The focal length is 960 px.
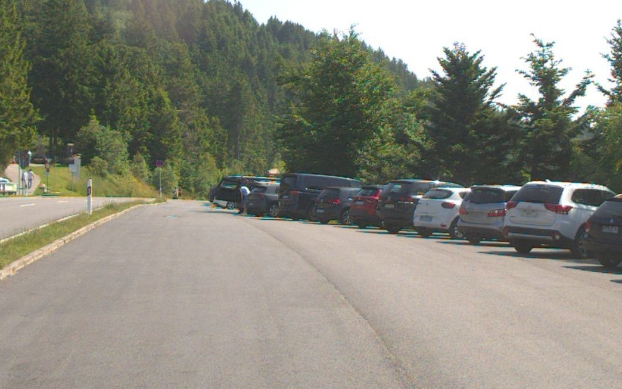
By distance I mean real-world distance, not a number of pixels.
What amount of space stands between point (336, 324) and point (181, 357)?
2.19m

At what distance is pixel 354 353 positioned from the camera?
822cm

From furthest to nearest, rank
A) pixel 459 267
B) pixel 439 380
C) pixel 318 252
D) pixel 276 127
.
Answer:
pixel 276 127 → pixel 318 252 → pixel 459 267 → pixel 439 380

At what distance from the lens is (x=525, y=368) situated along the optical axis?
7.80 metres

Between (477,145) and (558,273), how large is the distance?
25.7 m

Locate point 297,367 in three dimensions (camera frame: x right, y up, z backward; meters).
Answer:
(-0.10, -1.30, -7.61)

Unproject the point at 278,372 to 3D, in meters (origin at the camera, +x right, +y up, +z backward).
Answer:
(-0.25, -1.30, -7.43)

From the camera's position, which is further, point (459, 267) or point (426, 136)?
point (426, 136)

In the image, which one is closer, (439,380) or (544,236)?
(439,380)

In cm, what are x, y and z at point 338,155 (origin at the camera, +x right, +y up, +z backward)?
(141, 193, -5036)

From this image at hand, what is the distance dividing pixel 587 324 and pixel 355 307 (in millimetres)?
2578

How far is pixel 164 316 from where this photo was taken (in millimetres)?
10414

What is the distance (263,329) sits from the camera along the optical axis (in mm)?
9536

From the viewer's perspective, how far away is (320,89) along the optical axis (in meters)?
51.7

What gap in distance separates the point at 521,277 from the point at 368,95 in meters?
36.2

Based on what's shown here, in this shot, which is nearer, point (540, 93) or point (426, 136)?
point (540, 93)

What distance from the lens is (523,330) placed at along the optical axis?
9939 mm

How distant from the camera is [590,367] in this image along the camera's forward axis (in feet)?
26.0

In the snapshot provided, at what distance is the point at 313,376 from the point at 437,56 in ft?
126

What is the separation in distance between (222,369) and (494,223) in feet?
61.2

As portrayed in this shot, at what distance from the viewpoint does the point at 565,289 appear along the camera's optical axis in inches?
554

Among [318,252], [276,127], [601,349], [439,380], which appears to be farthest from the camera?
[276,127]

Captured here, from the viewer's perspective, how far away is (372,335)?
30.2 feet
